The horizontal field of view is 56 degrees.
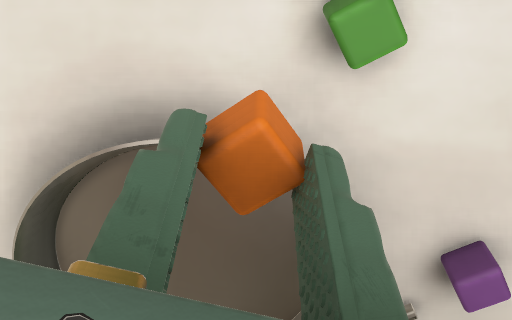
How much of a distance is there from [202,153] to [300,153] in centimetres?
3.1

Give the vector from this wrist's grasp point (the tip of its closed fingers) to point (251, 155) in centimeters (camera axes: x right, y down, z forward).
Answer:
(0.0, 0.0, -1.2)

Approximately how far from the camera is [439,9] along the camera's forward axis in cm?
21.5

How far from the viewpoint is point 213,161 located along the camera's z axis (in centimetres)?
14.2

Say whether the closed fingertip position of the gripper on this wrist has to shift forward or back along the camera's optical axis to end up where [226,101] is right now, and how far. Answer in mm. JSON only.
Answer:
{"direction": "forward", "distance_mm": 85}

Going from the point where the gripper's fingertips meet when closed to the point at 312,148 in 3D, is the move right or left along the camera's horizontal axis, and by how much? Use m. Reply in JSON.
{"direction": "right", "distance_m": 0.018}

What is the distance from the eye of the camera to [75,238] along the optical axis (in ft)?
0.897

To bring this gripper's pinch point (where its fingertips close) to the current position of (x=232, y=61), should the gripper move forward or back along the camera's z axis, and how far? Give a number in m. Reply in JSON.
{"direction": "forward", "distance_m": 0.075}

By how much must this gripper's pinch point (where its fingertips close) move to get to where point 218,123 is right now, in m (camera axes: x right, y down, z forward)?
(-0.010, -0.010, 0.001)

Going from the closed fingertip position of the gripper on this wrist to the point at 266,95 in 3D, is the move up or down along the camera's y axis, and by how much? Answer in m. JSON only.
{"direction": "up", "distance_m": 0.019}

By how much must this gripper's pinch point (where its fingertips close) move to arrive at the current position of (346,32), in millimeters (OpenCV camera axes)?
(38, -50, 42)

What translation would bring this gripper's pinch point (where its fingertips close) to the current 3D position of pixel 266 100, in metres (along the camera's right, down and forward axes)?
(0.005, -0.017, -0.002)

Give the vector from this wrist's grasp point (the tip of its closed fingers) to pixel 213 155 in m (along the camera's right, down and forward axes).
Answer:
(-0.011, 0.000, -0.011)

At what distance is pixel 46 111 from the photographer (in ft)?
0.792

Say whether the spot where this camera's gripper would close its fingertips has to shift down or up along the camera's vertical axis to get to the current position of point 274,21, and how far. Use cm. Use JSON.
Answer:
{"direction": "up", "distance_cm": 6.1}

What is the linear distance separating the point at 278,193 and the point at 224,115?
0.031 metres

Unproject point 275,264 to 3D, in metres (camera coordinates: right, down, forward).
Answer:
(0.011, 0.060, 0.281)

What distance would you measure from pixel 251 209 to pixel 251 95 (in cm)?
3.6

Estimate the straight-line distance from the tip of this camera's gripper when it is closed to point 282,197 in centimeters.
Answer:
10.9

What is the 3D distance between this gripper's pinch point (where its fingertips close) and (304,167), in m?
0.017
